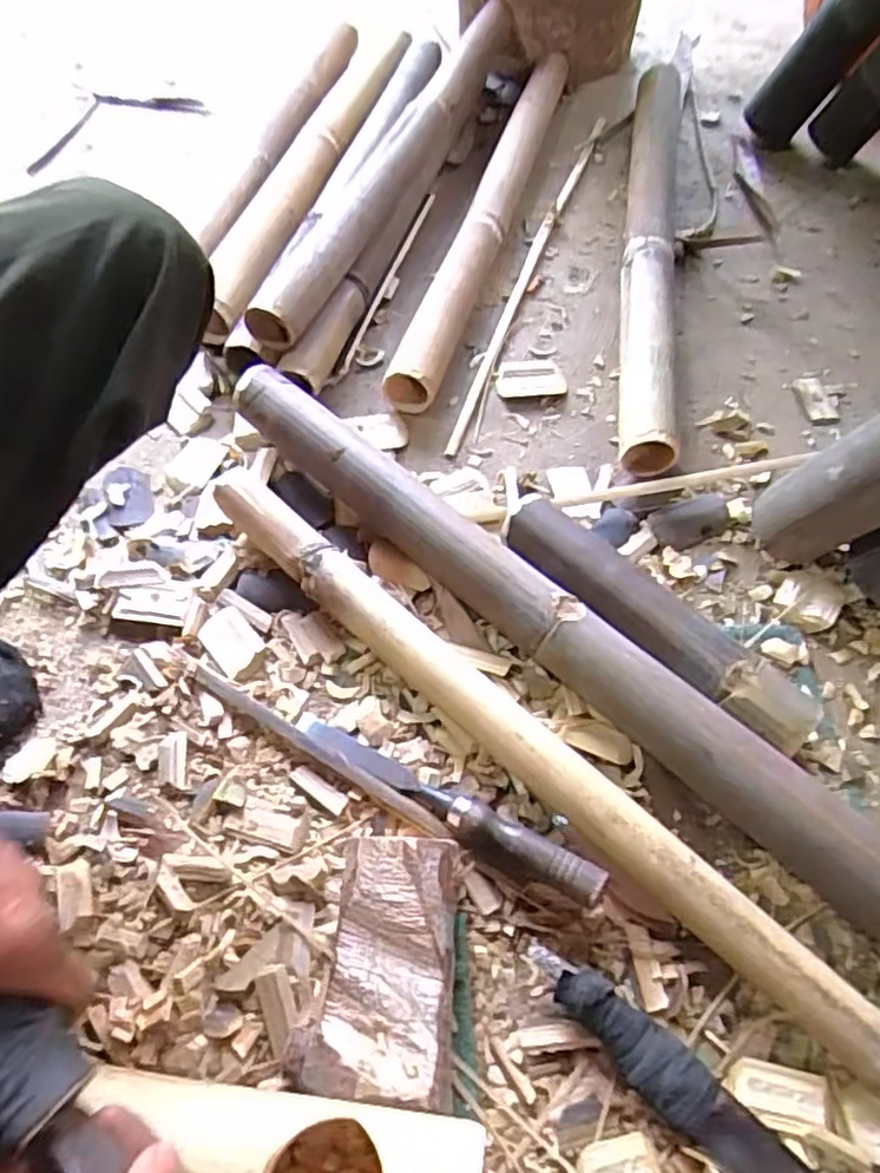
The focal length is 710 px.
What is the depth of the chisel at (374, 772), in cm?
50.2
